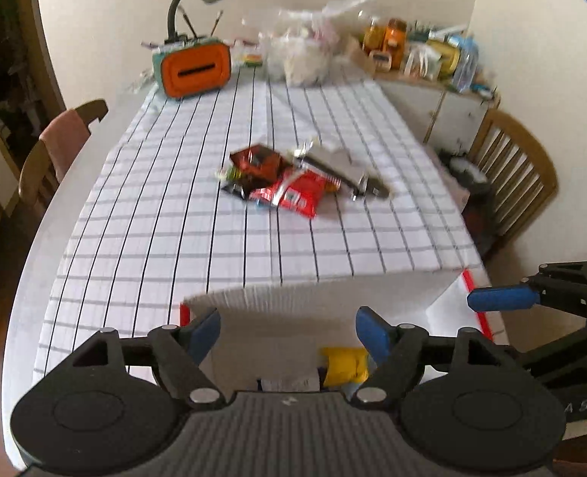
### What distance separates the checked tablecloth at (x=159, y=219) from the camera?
Approx. 15.9in

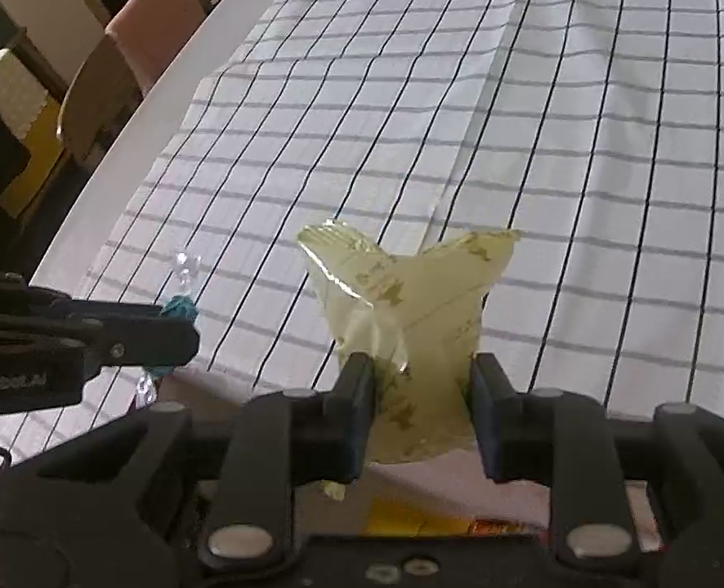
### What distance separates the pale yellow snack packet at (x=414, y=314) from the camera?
Approx. 5.3in

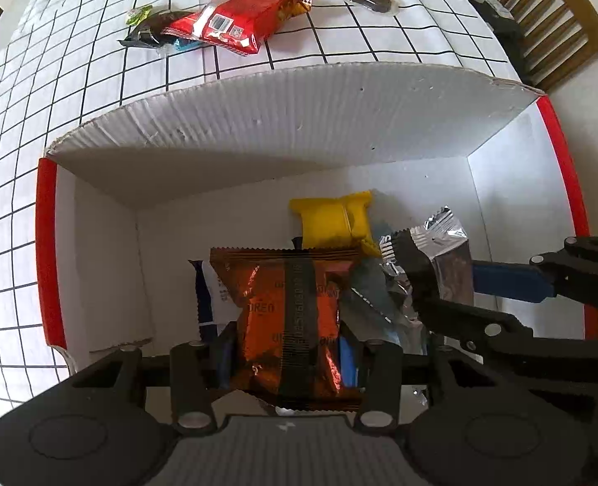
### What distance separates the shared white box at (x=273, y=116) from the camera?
Approx. 5.7in

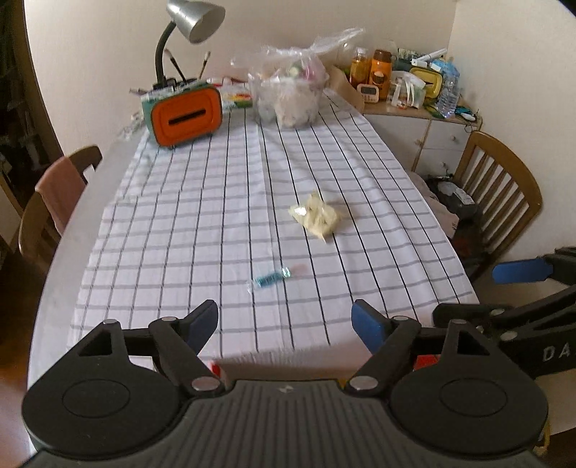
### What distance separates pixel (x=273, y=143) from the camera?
Approx. 25.2in

